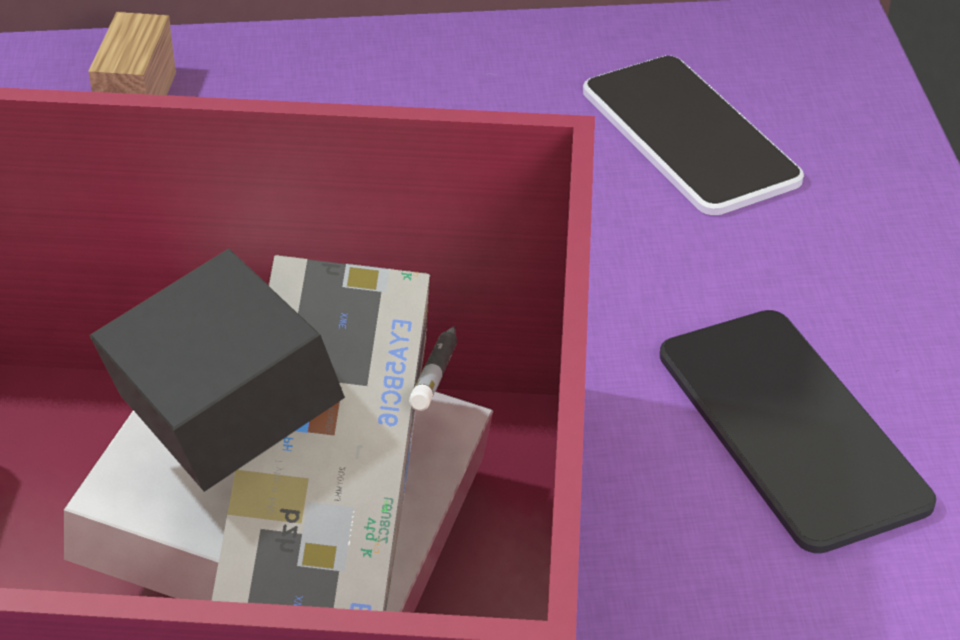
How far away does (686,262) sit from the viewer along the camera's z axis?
1005 mm

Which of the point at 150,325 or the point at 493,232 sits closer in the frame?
the point at 150,325

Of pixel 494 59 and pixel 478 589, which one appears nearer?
pixel 478 589

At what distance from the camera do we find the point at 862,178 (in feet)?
3.49

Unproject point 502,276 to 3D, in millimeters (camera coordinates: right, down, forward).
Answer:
(11, -21, 871)

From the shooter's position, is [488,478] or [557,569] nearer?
[557,569]

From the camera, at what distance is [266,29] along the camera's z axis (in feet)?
3.87

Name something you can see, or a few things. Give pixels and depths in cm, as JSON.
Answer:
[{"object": "box", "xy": [218, 367], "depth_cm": 71.9}, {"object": "pen", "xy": [433, 370], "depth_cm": 76.6}]

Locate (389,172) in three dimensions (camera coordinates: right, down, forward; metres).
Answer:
(-0.042, -0.068, 0.834)

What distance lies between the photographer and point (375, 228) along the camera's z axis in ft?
2.81

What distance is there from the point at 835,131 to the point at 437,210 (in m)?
0.35

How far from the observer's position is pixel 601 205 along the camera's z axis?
104.3 cm

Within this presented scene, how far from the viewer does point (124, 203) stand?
2.811ft

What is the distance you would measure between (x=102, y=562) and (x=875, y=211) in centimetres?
49.9

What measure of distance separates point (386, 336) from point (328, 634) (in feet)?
0.62

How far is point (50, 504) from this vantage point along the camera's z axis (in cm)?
86.1

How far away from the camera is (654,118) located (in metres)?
1.09

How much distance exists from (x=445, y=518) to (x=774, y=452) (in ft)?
0.60
